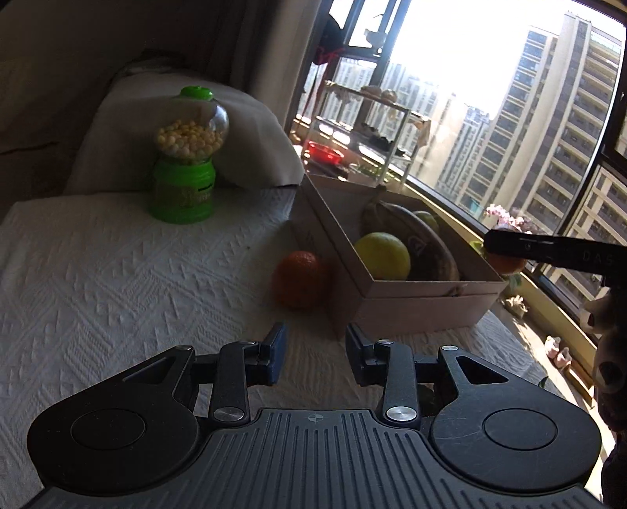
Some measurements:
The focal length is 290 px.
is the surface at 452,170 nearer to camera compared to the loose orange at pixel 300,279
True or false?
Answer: false
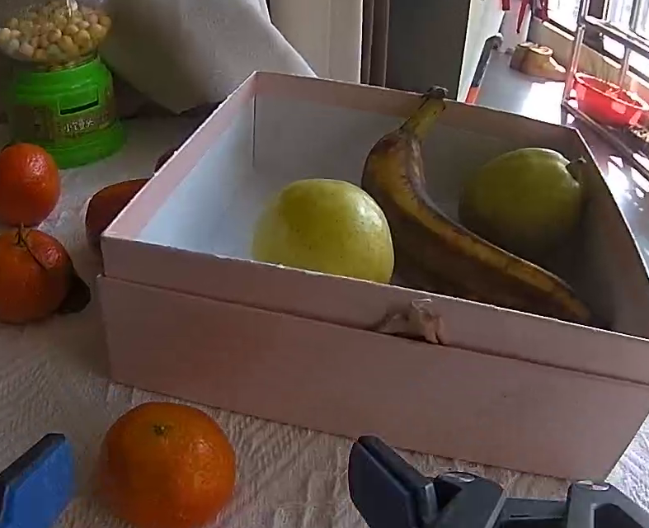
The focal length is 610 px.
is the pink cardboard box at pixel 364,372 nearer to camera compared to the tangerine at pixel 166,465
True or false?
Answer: false
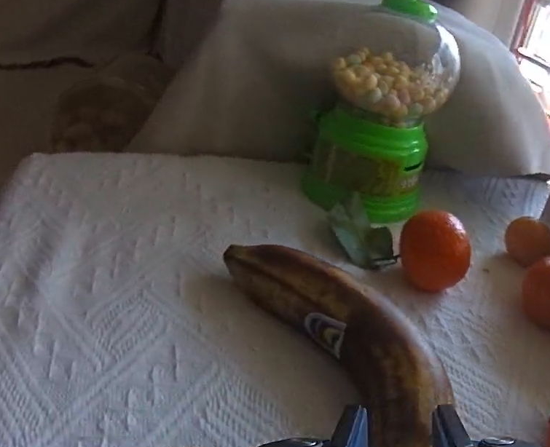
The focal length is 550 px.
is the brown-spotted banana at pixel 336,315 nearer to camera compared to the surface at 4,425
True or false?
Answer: false
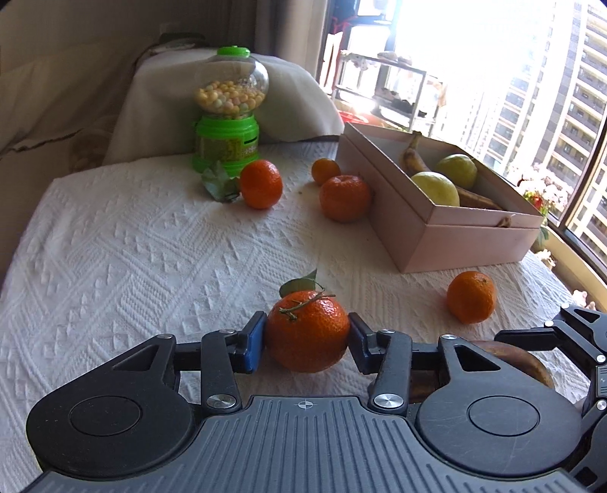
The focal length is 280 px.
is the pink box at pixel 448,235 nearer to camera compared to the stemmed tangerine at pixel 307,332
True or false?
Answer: false
